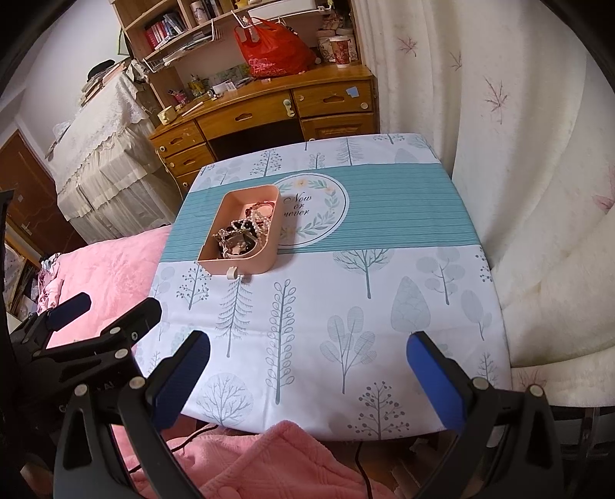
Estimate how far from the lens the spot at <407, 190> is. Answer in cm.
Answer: approximately 42.3 centimetres
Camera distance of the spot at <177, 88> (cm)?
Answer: approximately 102.9 centimetres
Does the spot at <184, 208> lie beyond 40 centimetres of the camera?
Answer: yes
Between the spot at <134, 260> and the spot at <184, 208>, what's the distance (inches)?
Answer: approximately 14.7 inches
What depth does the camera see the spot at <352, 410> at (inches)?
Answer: approximately 10.2 inches
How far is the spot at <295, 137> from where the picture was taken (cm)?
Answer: approximately 101.9 centimetres
